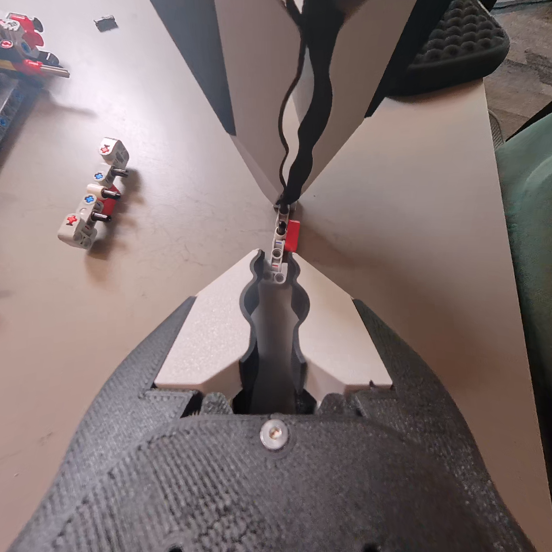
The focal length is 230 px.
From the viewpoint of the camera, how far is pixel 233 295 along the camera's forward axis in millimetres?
97

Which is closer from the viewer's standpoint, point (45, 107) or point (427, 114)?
point (45, 107)

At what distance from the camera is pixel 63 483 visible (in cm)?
4.6

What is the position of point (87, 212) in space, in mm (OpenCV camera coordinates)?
(-108, -36, 132)

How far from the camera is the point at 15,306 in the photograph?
128 millimetres

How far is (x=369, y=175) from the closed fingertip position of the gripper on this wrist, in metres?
0.106

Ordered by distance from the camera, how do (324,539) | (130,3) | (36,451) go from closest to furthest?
(324,539) → (36,451) → (130,3)

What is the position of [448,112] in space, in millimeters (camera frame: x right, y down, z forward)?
(164, -155, 220)

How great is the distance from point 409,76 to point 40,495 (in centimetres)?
37.3

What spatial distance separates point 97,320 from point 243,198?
0.118 m

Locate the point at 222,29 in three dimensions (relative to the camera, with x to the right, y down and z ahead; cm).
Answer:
(-1.5, -7.0, 6.5)

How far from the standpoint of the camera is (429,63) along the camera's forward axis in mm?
206

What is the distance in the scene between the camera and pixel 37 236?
0.140 m

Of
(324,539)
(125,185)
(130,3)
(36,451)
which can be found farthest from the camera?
(130,3)

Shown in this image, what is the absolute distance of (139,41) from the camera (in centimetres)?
19.6

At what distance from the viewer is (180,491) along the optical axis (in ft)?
0.139

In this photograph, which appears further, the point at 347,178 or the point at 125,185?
the point at 347,178

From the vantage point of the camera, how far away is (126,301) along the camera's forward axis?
0.137 metres

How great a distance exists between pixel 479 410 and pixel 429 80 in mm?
273

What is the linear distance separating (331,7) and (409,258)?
0.475 ft

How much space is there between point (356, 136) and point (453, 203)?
0.319ft

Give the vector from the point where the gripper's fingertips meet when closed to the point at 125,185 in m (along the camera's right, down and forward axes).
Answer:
(-0.102, -0.047, 0.005)

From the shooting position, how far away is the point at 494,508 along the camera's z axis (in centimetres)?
4.3

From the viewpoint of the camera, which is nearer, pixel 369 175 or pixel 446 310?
pixel 446 310

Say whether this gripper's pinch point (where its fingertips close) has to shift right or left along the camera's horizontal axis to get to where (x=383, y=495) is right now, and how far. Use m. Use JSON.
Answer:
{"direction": "right", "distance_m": 0.020}

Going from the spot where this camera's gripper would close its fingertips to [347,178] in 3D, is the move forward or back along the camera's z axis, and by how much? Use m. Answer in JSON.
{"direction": "forward", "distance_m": 0.030}

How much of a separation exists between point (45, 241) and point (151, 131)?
0.103 meters
